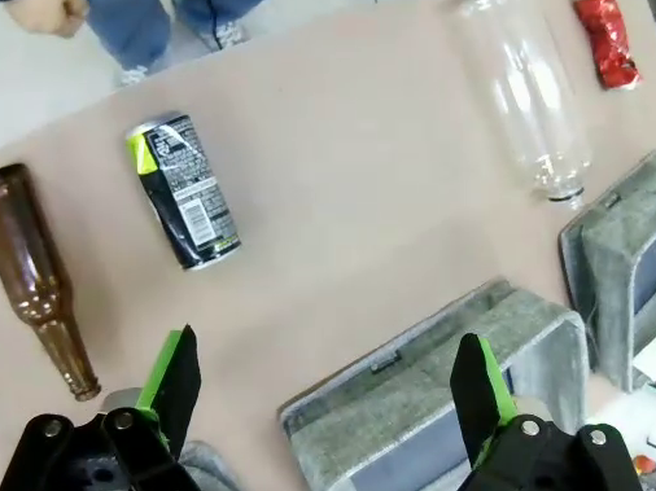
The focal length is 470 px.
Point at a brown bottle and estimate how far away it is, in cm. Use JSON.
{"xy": [16, 231], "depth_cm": 30.5}
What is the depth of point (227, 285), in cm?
39.8
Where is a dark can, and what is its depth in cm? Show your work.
Pixel: (171, 165)
Edges: (152, 119), (213, 262)
Size in the image = √((213 - 152)² + (262 - 119)²) = 155 px
Real size ≈ 11.6 cm
Distance = focal length · real size / size in the image = 470 · 11.6 / 155 = 35.2 cm
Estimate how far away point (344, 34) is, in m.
0.398
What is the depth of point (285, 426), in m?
0.417
